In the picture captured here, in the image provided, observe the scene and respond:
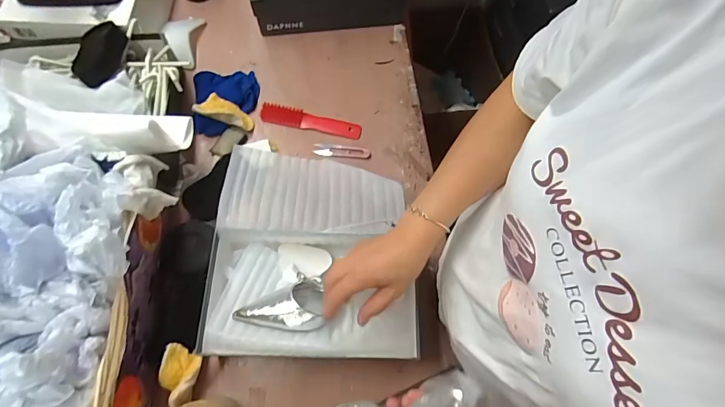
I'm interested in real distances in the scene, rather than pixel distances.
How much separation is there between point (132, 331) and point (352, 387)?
31.1cm

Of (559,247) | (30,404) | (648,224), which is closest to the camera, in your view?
(648,224)

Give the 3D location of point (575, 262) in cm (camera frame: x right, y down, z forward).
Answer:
(13.8, 3.8, 25.1)

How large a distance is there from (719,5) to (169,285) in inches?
25.07

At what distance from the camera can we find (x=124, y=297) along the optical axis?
47.7 cm

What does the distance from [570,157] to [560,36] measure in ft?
0.324

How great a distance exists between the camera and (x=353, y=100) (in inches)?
29.69

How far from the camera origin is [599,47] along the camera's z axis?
0.784 ft

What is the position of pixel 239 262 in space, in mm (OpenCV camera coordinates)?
(-183, 88, 578)

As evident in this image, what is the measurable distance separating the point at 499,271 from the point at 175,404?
451 millimetres

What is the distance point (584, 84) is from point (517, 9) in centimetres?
99.0

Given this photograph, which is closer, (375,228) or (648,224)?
(648,224)

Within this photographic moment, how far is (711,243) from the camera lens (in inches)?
7.24

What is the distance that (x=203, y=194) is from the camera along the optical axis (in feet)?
2.135

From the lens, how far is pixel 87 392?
0.442 meters

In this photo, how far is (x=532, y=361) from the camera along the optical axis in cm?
30.5

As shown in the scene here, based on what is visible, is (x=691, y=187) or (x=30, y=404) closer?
(x=691, y=187)

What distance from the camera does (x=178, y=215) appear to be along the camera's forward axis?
0.640 m

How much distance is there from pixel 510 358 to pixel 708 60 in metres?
0.261

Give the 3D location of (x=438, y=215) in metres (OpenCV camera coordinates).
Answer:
(0.084, 0.013, 0.429)

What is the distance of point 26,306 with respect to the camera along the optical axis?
0.441m

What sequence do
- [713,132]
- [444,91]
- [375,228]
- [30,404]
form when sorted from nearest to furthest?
[713,132]
[30,404]
[375,228]
[444,91]

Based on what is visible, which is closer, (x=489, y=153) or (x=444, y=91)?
(x=489, y=153)
